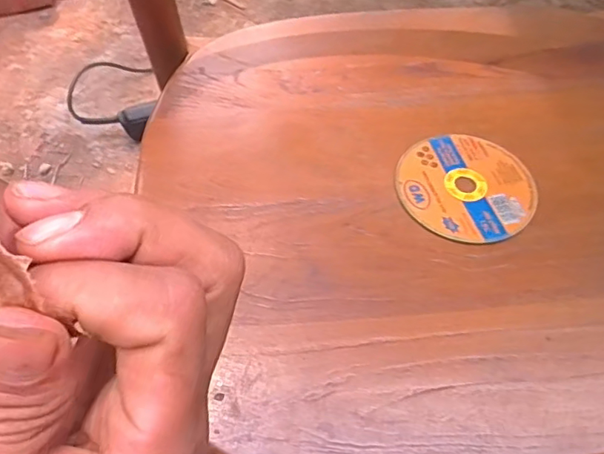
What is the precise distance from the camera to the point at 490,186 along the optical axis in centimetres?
40.4

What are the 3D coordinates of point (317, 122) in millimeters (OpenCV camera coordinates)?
(13, -85, 443)

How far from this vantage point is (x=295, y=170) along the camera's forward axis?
1.344 ft

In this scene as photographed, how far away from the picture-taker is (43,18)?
121.1cm

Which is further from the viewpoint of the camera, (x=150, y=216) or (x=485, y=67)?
(x=485, y=67)

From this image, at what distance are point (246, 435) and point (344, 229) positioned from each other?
0.15m

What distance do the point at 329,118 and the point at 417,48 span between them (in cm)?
12.5

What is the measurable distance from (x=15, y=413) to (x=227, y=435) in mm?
184

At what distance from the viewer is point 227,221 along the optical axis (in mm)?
377

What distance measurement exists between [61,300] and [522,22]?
1.721 feet

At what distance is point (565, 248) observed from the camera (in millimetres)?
374

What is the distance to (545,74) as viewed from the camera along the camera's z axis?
47.9 cm

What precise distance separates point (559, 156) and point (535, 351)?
0.17 meters

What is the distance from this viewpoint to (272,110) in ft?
1.47

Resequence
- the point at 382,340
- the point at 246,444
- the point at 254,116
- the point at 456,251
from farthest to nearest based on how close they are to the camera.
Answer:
the point at 254,116, the point at 456,251, the point at 382,340, the point at 246,444

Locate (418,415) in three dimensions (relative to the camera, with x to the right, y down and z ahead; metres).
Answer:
(0.065, 0.105, 0.305)

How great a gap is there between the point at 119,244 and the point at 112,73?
3.567 feet

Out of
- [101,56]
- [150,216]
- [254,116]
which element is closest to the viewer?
[150,216]

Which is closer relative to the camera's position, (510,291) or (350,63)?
(510,291)

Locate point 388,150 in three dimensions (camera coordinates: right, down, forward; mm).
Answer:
(67, -59, 422)

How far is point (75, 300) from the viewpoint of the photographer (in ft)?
0.40

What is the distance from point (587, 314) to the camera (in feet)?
1.13

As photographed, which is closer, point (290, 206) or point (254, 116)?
point (290, 206)
